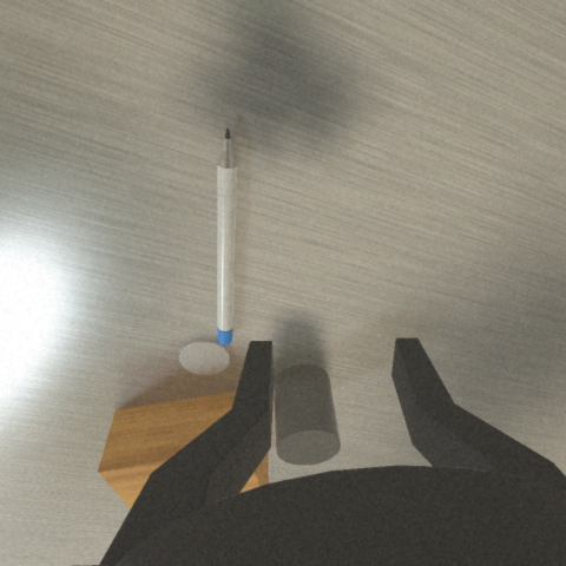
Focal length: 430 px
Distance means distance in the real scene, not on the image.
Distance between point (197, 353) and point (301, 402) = 5.7 cm
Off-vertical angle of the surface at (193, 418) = 0 deg
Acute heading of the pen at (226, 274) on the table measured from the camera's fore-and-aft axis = 9 deg
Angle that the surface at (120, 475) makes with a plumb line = 89 deg
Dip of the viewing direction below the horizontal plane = 51 deg
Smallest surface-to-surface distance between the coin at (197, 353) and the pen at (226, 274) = 0.5 cm
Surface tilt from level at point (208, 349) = 1 deg
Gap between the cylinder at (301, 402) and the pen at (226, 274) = 3.8 cm
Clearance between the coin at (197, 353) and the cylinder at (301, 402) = 2.8 cm
